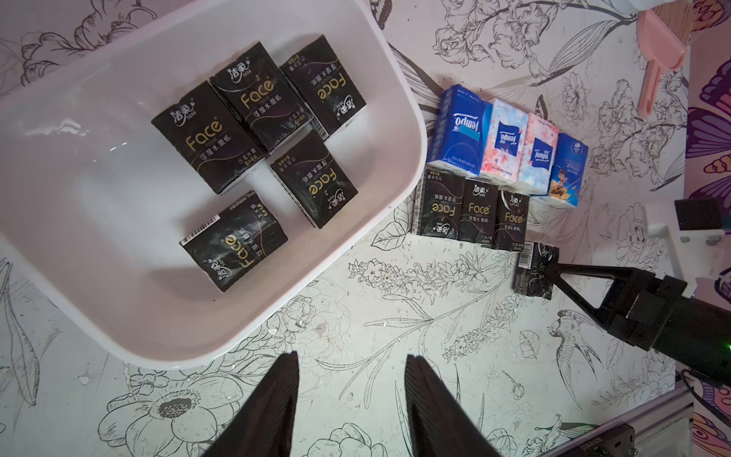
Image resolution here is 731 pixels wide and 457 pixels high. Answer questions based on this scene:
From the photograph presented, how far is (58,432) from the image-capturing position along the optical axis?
0.187m

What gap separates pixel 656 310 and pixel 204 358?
364 millimetres

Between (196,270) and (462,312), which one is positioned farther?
(462,312)

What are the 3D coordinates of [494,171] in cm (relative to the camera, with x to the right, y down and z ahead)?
(14.7, -5.2, 26.7)

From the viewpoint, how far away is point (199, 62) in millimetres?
188

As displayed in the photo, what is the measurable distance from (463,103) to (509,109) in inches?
2.46

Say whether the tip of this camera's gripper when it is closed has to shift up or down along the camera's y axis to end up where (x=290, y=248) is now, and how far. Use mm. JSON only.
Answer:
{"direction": "up", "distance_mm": 31}

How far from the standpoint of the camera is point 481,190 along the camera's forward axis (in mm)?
270

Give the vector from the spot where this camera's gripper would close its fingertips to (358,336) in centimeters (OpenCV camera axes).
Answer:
(0.5, 5.6, 16.4)

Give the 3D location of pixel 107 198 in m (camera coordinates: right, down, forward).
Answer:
(-0.179, -0.018, 0.186)

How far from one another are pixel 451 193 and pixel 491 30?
191 millimetres

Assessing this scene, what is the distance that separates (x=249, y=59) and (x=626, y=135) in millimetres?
519

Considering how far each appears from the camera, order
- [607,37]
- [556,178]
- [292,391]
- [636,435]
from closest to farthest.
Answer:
[292,391], [556,178], [607,37], [636,435]

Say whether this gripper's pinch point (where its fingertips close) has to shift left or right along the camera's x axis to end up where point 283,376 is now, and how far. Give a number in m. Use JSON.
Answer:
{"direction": "left", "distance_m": 0.022}

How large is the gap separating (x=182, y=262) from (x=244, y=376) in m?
0.108

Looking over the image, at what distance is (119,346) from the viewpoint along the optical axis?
0.140 metres

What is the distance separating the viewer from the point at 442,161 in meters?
0.250

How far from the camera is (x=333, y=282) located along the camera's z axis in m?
0.247

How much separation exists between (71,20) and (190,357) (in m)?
0.231

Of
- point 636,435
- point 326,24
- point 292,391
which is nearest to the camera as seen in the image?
point 292,391

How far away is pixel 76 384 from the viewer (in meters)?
0.188

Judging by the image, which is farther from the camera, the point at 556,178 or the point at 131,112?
the point at 556,178

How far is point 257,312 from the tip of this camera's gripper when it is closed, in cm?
9.7

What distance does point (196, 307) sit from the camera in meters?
0.203

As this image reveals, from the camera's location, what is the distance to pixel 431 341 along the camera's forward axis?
11.32 inches

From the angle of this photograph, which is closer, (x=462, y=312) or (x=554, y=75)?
(x=462, y=312)

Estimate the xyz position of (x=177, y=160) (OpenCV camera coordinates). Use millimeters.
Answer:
(-136, -46, 200)
